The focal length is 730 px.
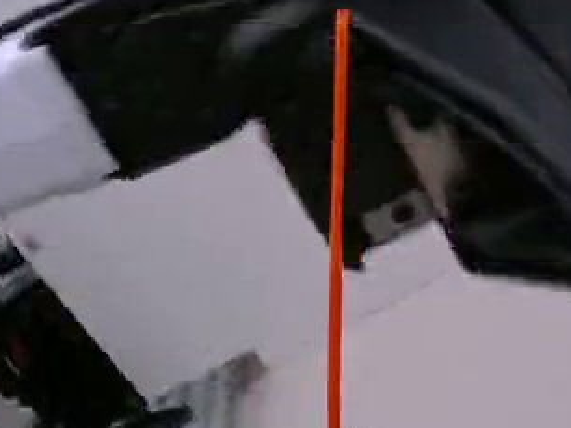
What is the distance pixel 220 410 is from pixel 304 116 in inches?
29.79

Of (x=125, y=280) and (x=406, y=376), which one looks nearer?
(x=406, y=376)

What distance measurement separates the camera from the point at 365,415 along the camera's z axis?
0.756m

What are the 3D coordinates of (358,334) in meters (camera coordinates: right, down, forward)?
(0.089, 0.146, 0.887)

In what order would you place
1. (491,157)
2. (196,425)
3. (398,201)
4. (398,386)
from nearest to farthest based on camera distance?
(491,157) → (398,201) → (398,386) → (196,425)

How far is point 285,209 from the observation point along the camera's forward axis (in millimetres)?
853

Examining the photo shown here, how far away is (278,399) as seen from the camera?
867 mm

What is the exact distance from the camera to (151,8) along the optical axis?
0.225 m

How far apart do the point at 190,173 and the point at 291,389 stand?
0.920ft

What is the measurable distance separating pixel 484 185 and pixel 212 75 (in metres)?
0.111

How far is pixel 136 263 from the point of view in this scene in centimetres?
88.2

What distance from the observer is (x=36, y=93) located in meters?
0.244

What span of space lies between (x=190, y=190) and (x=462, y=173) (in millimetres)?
714

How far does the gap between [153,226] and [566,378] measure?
1.579 ft

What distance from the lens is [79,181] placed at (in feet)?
0.851

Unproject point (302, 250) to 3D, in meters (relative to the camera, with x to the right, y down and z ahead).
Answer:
(0.021, 0.043, 0.872)

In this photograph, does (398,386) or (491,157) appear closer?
(491,157)

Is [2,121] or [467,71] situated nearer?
[467,71]

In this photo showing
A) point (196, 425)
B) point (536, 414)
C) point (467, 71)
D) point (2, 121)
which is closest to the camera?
point (467, 71)

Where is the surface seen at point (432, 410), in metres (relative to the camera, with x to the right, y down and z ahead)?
(0.144, 0.191, 0.704)

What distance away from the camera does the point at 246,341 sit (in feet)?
3.028

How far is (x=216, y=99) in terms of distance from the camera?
0.761 ft

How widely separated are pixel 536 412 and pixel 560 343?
0.083m
